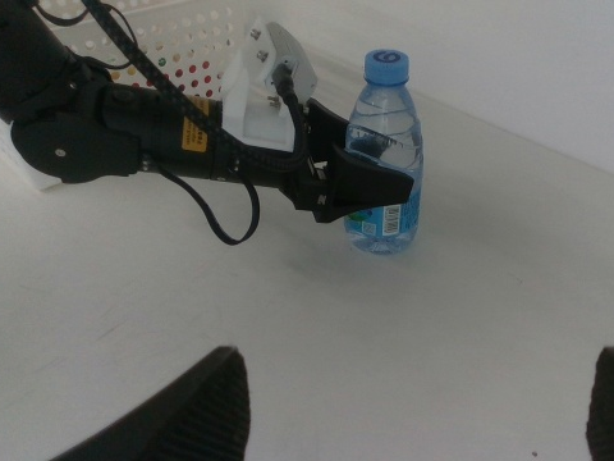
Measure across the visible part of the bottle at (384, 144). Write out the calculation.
Real size: about 16.5 cm
Edges: (382, 254), (386, 50)
Apparent size = sqrt((386 - 382)^2 + (254 - 50)^2) = 204 px
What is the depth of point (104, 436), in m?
0.08
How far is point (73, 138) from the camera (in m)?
0.35
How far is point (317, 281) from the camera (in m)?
0.46
